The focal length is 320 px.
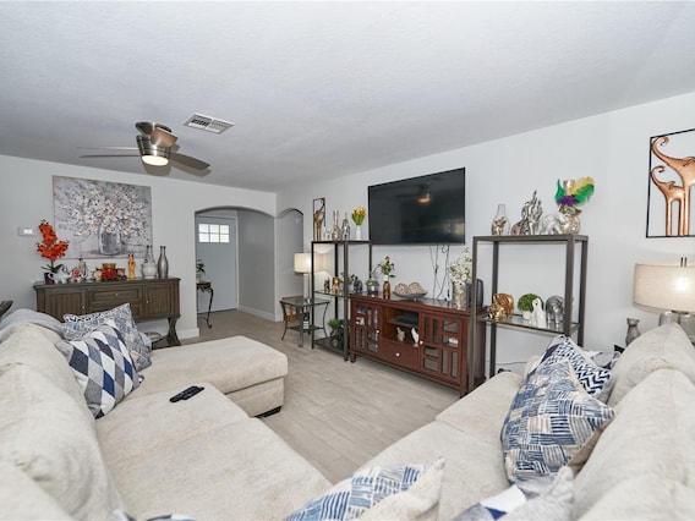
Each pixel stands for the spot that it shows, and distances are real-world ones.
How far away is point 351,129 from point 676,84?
219 centimetres

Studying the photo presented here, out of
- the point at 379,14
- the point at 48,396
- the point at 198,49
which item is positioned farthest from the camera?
the point at 198,49

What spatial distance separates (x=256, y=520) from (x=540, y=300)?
98.9 inches

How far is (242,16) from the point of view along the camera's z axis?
4.74 feet

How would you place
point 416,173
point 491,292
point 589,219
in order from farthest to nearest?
1. point 416,173
2. point 491,292
3. point 589,219

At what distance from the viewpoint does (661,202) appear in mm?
2236

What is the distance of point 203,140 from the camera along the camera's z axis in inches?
121

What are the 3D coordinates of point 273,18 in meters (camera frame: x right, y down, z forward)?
(-0.33, -1.09, 1.46)

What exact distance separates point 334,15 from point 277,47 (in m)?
0.38

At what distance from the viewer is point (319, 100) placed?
7.43ft

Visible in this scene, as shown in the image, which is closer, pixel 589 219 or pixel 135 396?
pixel 135 396

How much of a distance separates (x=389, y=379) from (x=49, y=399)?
9.49ft

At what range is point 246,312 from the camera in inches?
283

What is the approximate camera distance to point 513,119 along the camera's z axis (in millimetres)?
2562

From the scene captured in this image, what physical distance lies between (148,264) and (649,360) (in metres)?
5.08

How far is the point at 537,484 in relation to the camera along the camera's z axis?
0.85m

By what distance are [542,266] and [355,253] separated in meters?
2.41

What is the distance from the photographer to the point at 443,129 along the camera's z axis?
110 inches

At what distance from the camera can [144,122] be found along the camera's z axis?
7.66ft

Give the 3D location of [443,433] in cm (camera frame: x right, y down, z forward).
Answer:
(47, 84, 156)

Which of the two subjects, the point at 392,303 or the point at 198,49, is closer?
the point at 198,49

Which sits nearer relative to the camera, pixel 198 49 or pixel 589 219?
pixel 198 49

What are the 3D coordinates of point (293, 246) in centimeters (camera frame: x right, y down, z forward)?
(-109, -29, 657)
